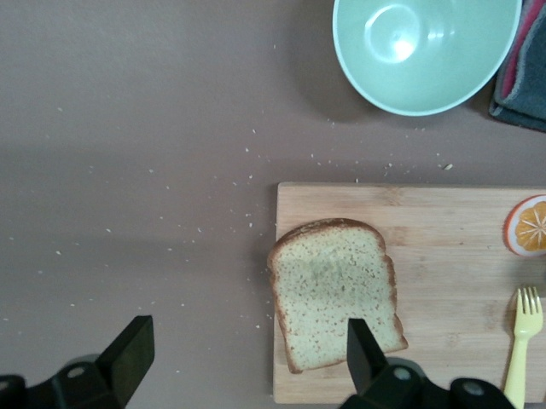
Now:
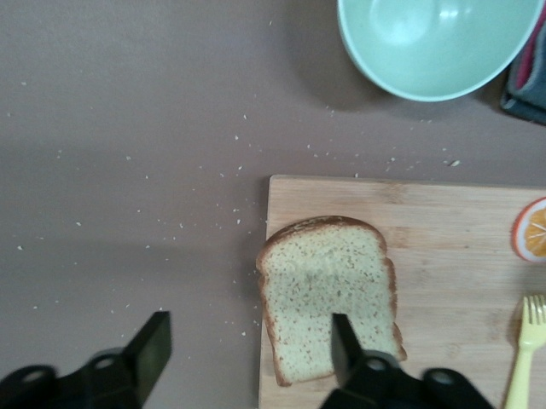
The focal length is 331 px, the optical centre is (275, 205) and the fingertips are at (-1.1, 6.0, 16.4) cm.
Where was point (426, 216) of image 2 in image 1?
[423, 216]
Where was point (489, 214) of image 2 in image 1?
[481, 213]
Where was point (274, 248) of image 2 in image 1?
[283, 248]
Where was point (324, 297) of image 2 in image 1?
[330, 292]
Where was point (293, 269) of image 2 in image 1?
[300, 267]
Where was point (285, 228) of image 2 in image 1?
[292, 231]
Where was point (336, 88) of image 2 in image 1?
[336, 102]
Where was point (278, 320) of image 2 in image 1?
[288, 313]
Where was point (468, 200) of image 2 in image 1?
[461, 201]
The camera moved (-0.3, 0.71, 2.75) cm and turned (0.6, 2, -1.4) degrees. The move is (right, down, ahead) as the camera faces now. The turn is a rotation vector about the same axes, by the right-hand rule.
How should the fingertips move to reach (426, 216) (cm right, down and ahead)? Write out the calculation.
In image 1: (423, 216)
Lens distortion: small
Without the rotation = (423, 216) rotated by (-0.6, -2, 1.4) degrees = (409, 223)
Parallax in x = 409 - 426 = -17 px
Pixels from centre = 409 - 275 = 134 px
Depth = (focal length * move right - pixels from centre * move ahead) / parallax = (331 * (-0.3) - 134 * 2.75) / (-17) = (-99.3 - 368.5) / (-17) = -467.8 / (-17) = 27.5 cm
Right of the camera ~ 12.7 cm
Down from the camera ~ 0.8 cm
Offset = (right, down, depth) - fingertips = (12.7, 0.8, 27.5) - (-1.1, 6.0, 16.4) = (13.8, -5.2, 11.1) cm
Would the fingertips close on that exact spot? no
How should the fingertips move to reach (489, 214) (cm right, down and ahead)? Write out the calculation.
In image 1: (481, 213)
Lens distortion: small
Without the rotation = (481, 213) rotated by (-0.6, -2, 1.4) degrees = (465, 221)
Parallax in x = 465 - 489 = -24 px
Pixels from centre = 465 - 275 = 190 px
Depth = (focal length * move right - pixels from centre * move ahead) / parallax = (331 * (-0.3) - 190 * 2.75) / (-24) = (-99.3 - 522.5) / (-24) = -621.8 / (-24) = 25.9 cm
Right of the camera ~ 16.9 cm
Down from the camera ~ 0.7 cm
Offset = (right, down, depth) - fingertips = (16.9, 0.7, 25.9) - (-1.1, 6.0, 16.4) = (18.0, -5.3, 9.5) cm
Would the fingertips close on that exact spot? no
